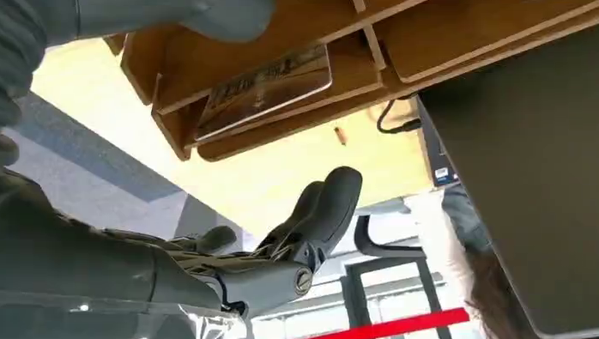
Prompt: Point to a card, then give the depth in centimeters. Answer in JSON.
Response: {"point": [266, 88], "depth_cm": 14.4}

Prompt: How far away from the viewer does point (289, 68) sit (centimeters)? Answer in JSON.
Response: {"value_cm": 15.0}

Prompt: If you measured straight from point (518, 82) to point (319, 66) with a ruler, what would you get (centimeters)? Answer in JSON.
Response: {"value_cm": 23.5}

